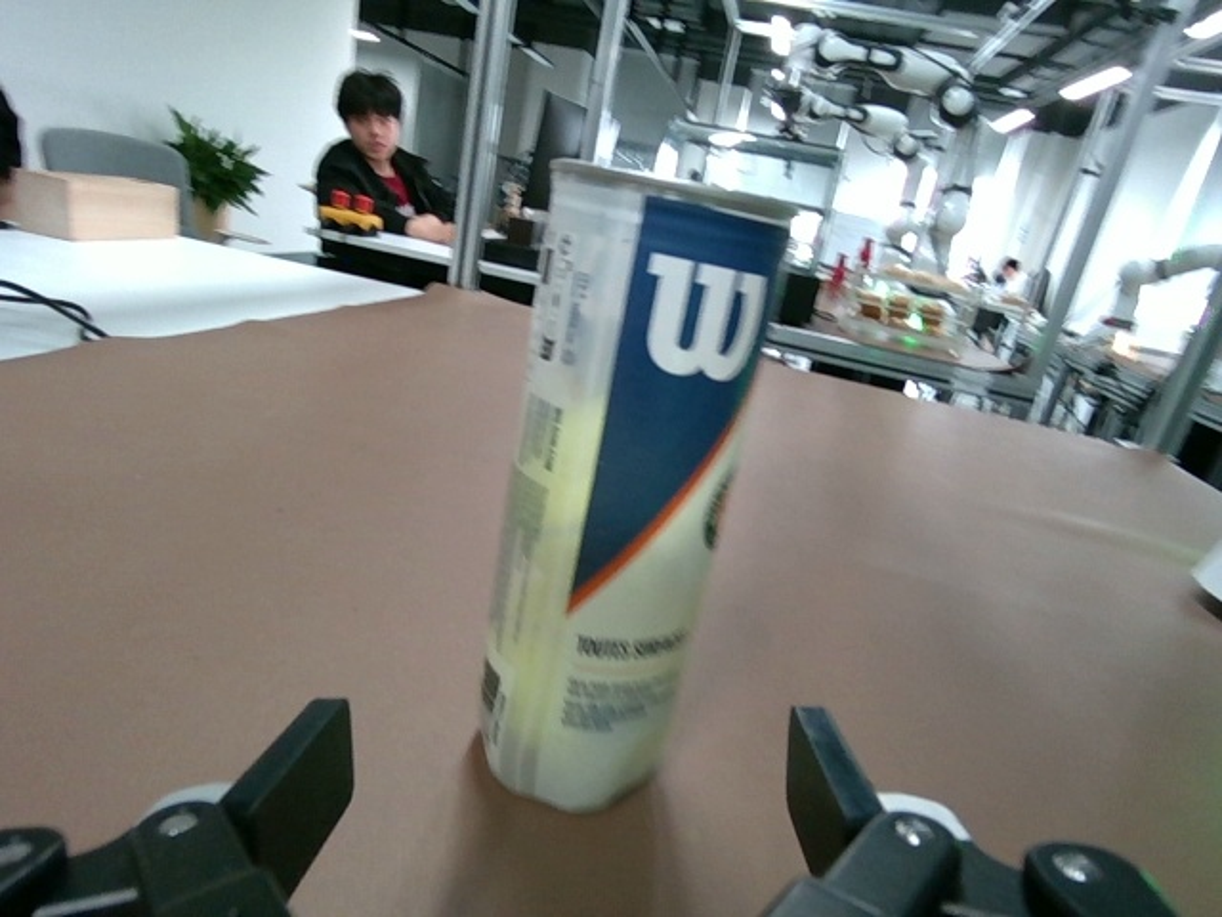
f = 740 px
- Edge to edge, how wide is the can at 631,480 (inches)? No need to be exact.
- 3 inches
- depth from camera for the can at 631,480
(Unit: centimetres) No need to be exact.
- 21 centimetres
